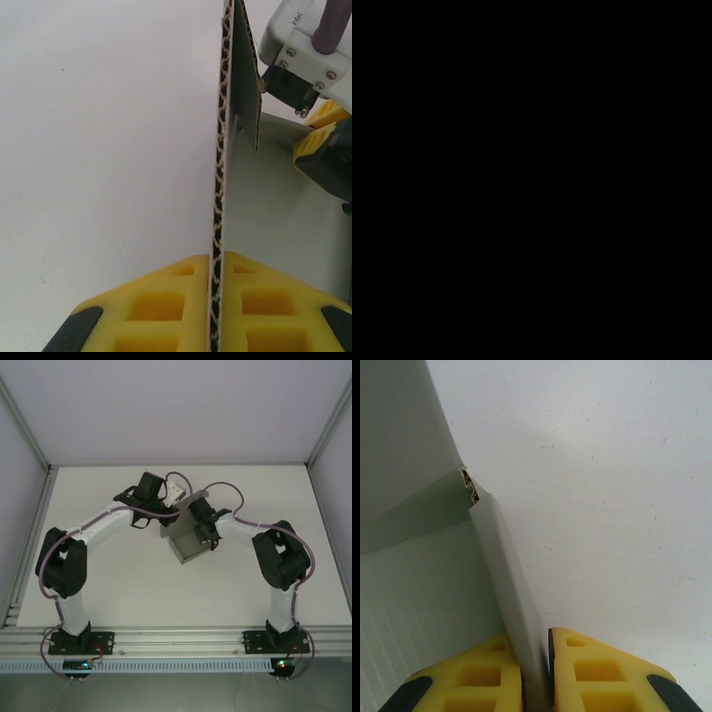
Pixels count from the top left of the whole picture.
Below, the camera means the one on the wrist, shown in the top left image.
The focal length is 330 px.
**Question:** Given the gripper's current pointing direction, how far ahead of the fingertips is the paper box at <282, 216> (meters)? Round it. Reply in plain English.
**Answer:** The forward distance from the fingertips along the approach axis to the paper box at <282, 216> is 0.12 m.

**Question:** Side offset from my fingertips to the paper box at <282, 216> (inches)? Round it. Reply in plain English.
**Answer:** I need to move sideways to line up with the paper box at <282, 216>, and the move is 2 in right.

